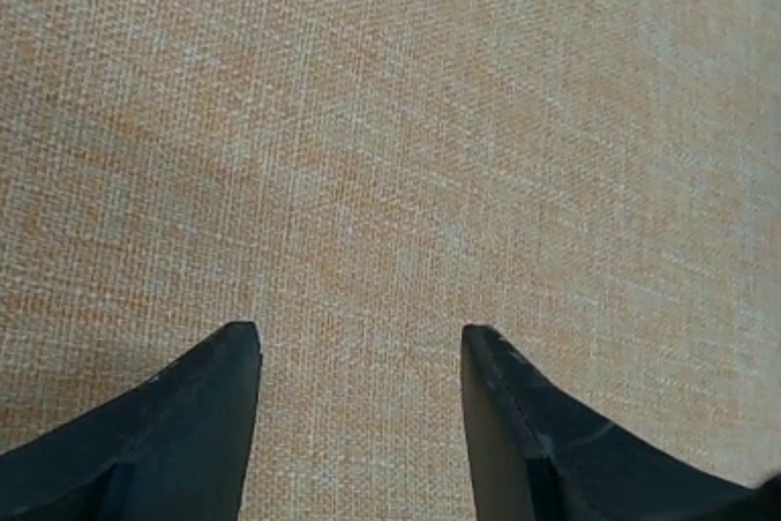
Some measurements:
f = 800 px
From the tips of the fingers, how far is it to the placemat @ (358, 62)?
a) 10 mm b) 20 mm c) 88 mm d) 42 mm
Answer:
c
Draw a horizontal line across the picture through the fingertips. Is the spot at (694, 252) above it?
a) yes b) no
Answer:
a
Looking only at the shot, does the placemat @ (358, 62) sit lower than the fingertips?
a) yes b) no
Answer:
b
